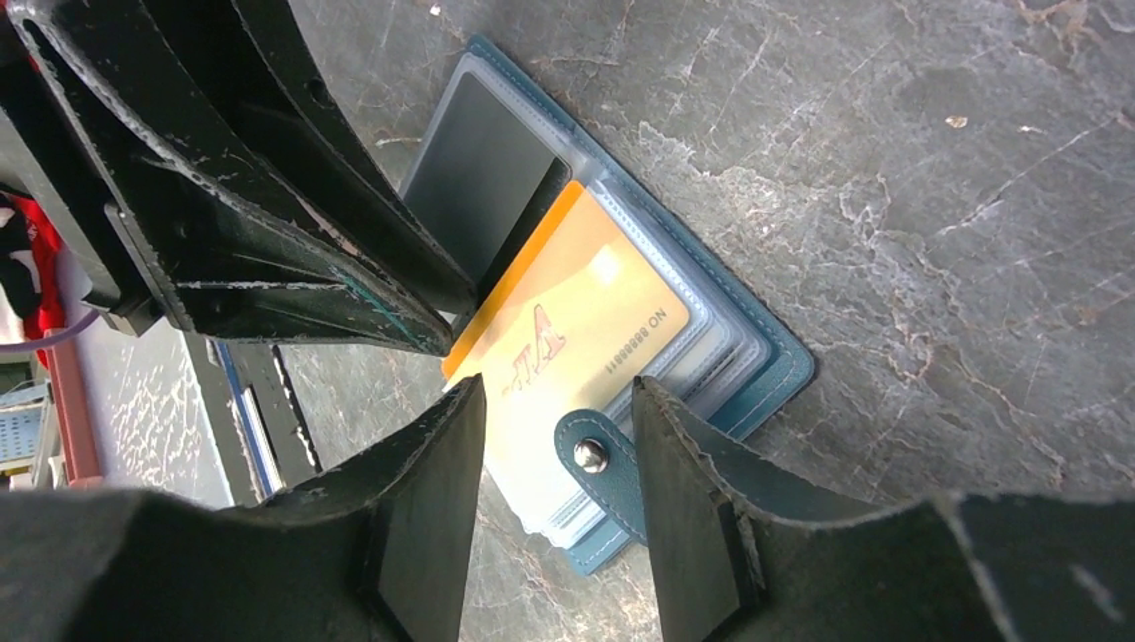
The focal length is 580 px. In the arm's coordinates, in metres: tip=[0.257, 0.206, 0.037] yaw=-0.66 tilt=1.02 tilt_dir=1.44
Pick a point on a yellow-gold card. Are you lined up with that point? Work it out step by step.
Yellow-gold card: at (581, 314)
Where the gripper would land if lowered vertically: (593, 380)
Gap right in the picture ≈ -0.004 m
Gap up in the picture ≈ 0.018 m
Picture right, in the arm's axes = (cos(yaw), sin(yaw)) = (cos(-0.66), sin(-0.66)) = (0.790, -0.613)
Picture up, in the arm's axes = (-sin(yaw), cos(yaw)) = (0.613, 0.790)
Move = gap right * picture right + gap up * picture up = -0.004 * (0.790, -0.613) + 0.018 * (0.613, 0.790) = (0.008, 0.017) m
Target = tip + move = (0.257, 0.206) + (0.008, 0.017) = (0.265, 0.223) m
Length of the move = sqrt(0.008^2 + 0.017^2) = 0.019 m
Lined up (within 0.02 m)? 0.019 < 0.02, so yes
